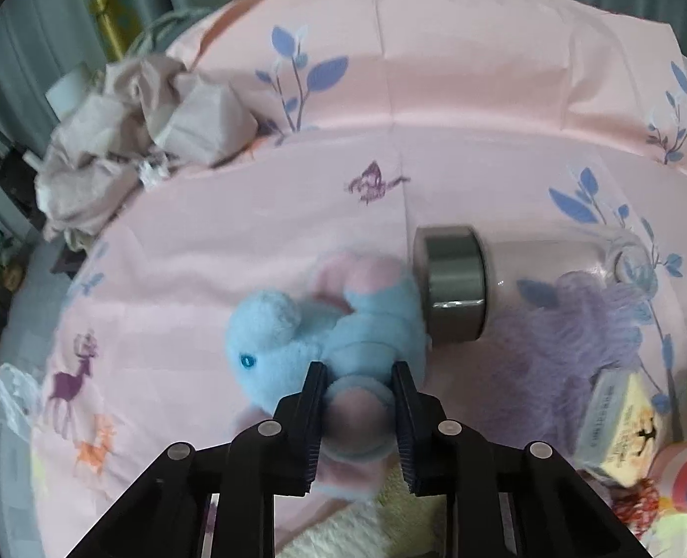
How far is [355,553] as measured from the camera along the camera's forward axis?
0.298ft

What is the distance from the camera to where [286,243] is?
23.7cm

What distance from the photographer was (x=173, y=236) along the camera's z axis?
0.870 ft

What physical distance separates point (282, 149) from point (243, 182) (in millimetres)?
63

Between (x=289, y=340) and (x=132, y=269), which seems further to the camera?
(x=132, y=269)

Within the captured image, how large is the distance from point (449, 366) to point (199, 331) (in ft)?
0.567

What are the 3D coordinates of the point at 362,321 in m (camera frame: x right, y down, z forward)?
(0.007, 0.017, 0.122)

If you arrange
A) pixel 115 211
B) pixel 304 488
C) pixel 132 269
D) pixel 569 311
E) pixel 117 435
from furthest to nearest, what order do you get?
pixel 115 211 → pixel 132 269 → pixel 117 435 → pixel 569 311 → pixel 304 488

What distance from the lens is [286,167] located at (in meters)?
0.294

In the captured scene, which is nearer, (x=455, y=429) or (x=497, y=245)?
(x=455, y=429)

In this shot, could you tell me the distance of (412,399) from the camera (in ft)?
0.290

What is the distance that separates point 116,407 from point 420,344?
23.4 centimetres

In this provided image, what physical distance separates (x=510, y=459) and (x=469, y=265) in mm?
94

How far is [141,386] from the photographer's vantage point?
18.7 centimetres

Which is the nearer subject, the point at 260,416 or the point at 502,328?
the point at 502,328

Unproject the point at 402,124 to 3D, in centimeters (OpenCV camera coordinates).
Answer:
(6.7, -18.2, 32.3)

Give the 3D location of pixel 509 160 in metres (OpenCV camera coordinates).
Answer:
(0.167, -0.123, 0.262)

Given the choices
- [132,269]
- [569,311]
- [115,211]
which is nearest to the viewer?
[569,311]

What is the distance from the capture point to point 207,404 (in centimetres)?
17.6

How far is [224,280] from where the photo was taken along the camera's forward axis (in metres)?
0.226

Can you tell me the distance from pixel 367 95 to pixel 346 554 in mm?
415

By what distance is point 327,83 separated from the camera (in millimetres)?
322

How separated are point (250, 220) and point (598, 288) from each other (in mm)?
255
